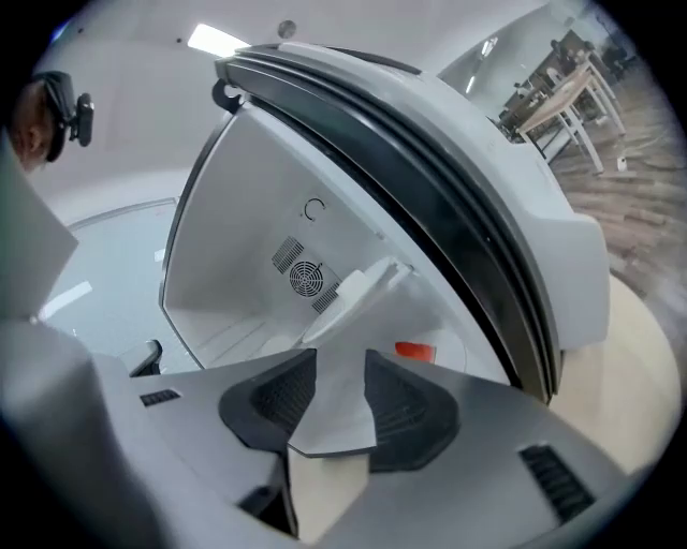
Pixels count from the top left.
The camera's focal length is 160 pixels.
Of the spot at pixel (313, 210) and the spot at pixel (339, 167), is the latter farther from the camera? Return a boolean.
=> False
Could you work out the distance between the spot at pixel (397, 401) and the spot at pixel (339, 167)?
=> About 6.1 inches.
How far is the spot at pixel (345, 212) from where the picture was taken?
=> About 12.4 inches.
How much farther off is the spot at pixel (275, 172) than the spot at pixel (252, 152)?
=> About 2.3 inches.
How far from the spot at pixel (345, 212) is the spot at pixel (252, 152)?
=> About 7.7 inches.
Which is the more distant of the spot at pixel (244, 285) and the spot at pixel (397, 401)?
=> The spot at pixel (244, 285).
